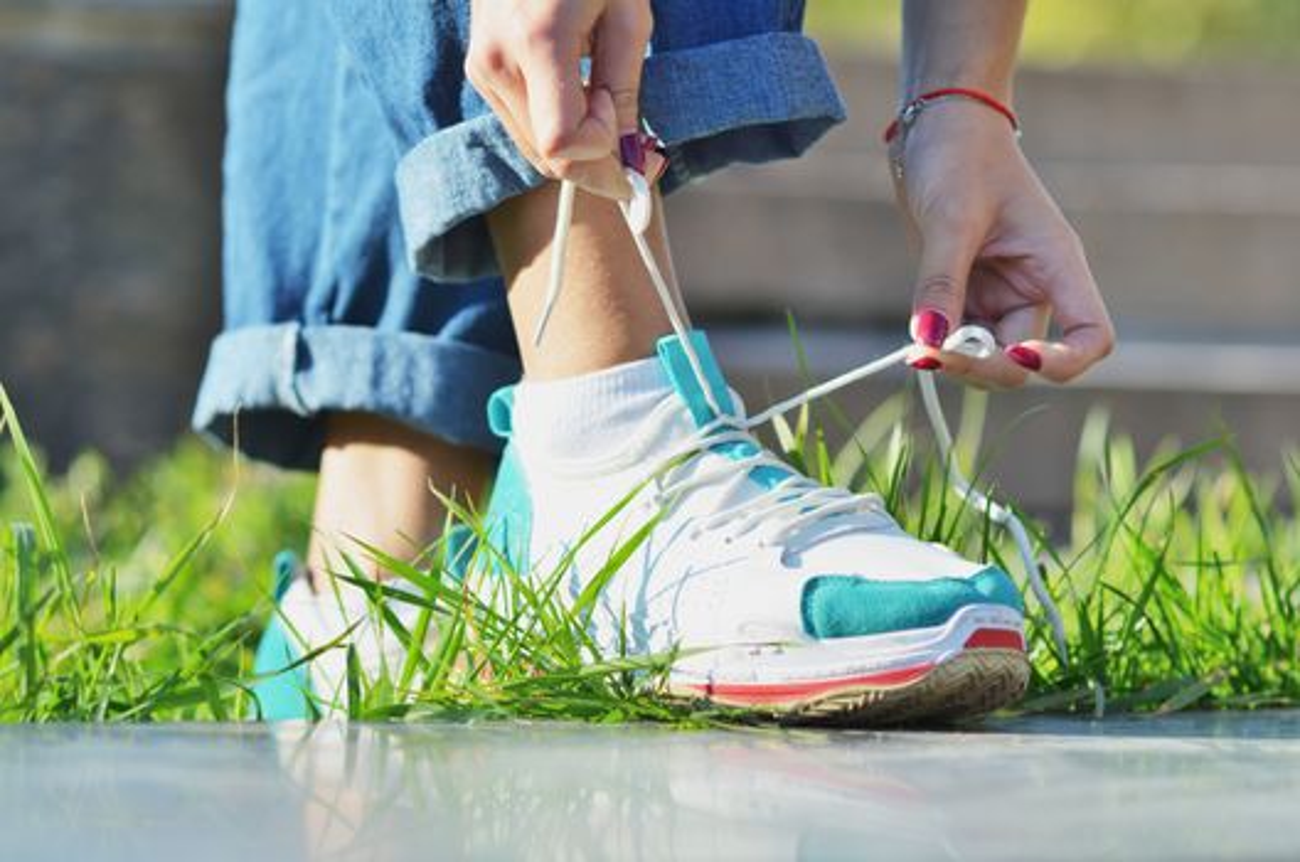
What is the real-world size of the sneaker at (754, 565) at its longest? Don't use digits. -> twenty-five centimetres
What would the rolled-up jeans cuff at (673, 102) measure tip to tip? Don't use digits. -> twenty centimetres
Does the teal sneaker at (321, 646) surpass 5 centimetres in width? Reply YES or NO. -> YES
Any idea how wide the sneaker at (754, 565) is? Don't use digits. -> eleven centimetres
